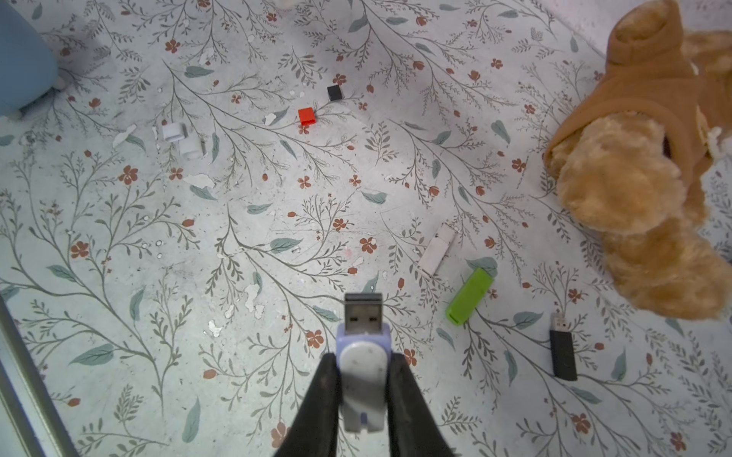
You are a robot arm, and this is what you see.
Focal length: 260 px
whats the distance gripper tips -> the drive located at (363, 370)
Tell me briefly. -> Around 1.0cm, I'd say.
